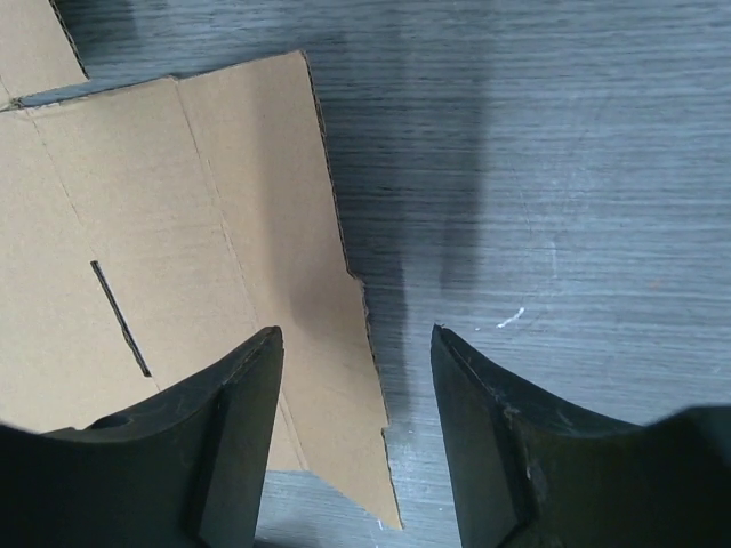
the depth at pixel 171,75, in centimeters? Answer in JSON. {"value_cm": 14.4}
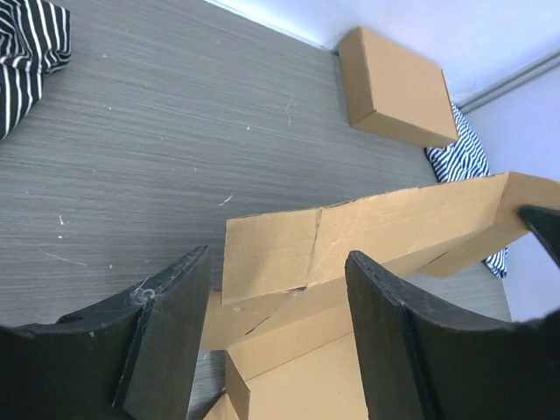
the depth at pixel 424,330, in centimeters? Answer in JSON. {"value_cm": 6.8}
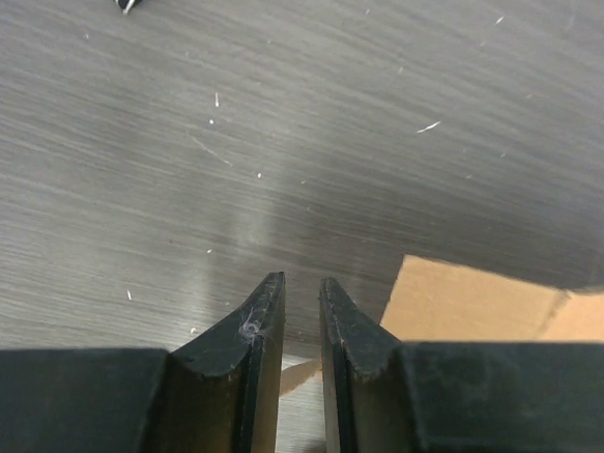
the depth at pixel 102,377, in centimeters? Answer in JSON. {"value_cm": 3.3}
